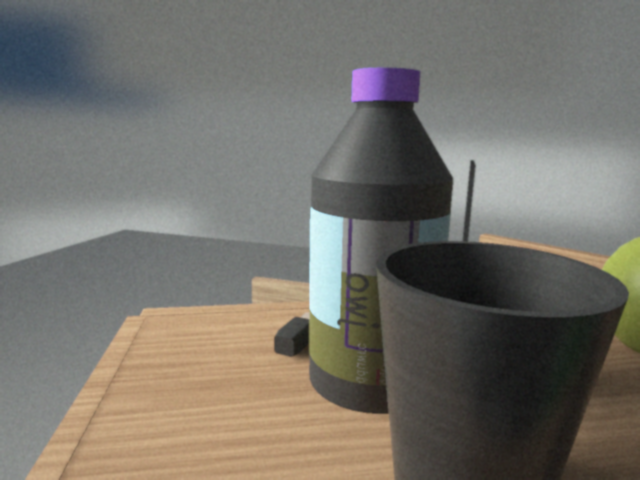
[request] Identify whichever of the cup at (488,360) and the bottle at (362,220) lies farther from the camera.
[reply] It's the bottle.
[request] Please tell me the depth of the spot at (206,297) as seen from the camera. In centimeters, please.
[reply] About 368.5 cm from the camera.
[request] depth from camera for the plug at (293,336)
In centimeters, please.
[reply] Roughly 25.2 cm.
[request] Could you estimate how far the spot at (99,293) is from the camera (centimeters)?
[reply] Looks like 373.2 cm.
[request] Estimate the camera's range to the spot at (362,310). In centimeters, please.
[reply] About 19.4 cm.
